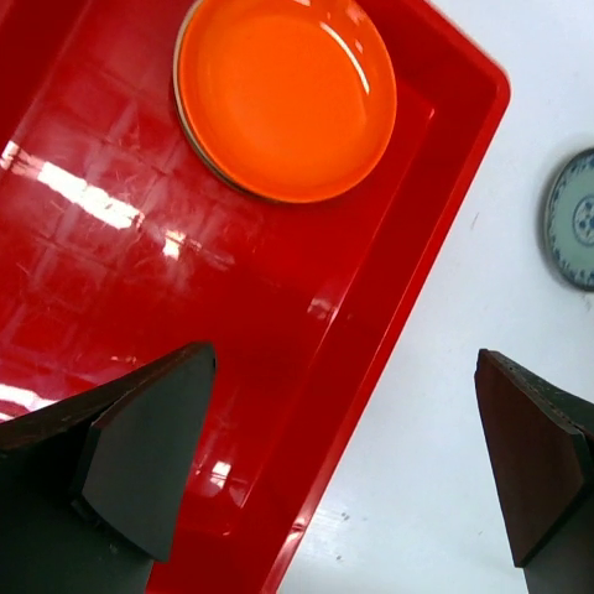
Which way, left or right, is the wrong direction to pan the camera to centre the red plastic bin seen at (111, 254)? Right.
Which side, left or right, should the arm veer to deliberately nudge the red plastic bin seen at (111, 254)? Left.
